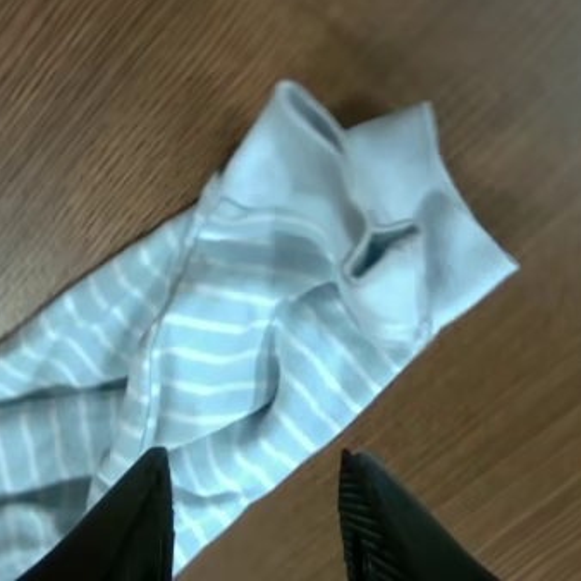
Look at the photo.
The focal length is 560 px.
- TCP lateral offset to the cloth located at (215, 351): left 1.7 cm
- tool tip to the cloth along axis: 7.1 cm
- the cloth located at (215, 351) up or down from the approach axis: down
